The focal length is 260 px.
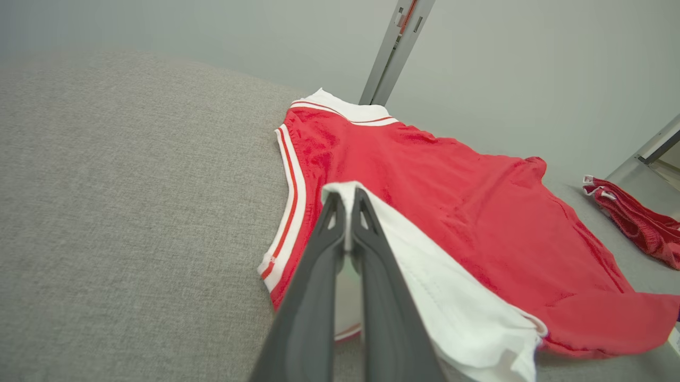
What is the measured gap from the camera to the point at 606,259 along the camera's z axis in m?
0.297

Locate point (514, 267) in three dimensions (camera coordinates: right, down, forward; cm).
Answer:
(16.1, 8.0, 23.3)

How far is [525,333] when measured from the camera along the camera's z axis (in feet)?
0.428

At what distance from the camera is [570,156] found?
88.8 cm

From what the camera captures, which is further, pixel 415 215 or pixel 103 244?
pixel 415 215

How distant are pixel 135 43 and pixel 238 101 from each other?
536 millimetres

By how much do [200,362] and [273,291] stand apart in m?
0.051

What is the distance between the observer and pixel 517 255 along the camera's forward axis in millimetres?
248

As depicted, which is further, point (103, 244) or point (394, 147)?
point (394, 147)

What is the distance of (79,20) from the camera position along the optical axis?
1.868ft

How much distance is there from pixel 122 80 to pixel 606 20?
1.015 meters

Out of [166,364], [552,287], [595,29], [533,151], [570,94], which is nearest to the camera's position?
[166,364]

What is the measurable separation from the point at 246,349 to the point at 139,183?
0.142 meters

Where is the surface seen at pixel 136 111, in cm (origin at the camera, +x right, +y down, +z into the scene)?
(-19.7, -6.7, 24.2)

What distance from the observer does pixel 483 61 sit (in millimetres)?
669

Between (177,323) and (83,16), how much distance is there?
0.815m

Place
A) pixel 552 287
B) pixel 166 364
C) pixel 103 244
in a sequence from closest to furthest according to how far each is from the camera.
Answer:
pixel 166 364 < pixel 103 244 < pixel 552 287

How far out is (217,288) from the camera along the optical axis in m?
0.154

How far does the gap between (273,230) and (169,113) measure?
6.73 inches

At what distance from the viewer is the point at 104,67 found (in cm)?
28.7

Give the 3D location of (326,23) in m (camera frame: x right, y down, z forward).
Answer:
(-0.032, -0.372, 0.602)

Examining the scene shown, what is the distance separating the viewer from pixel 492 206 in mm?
304

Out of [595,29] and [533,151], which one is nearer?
[595,29]
